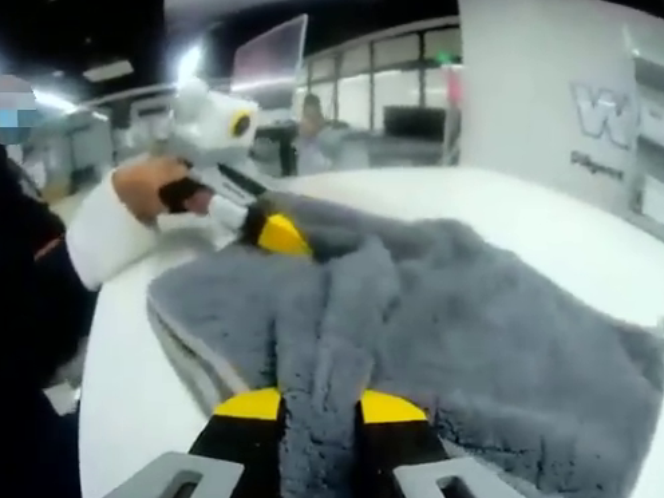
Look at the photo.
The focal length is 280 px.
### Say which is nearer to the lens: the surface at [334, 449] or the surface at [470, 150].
the surface at [334, 449]

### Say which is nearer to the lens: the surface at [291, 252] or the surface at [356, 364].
the surface at [356, 364]

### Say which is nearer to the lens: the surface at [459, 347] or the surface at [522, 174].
the surface at [459, 347]

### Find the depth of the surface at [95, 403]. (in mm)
approx. 96 millimetres

